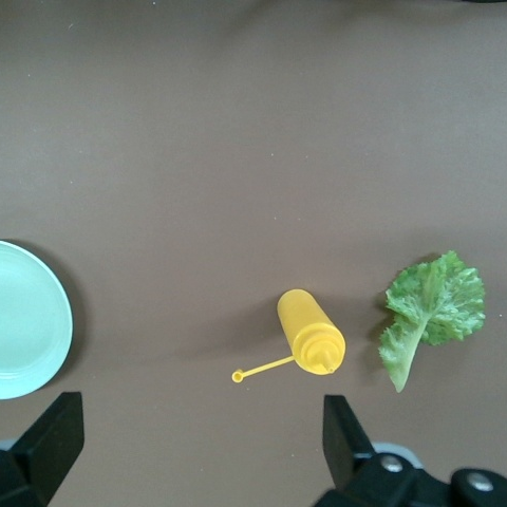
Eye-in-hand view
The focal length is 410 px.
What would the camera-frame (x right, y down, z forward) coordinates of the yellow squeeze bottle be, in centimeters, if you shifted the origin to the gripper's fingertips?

8.5, 1.7, 19.7

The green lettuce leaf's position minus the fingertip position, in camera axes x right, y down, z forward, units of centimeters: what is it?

25.3, -0.9, 32.1

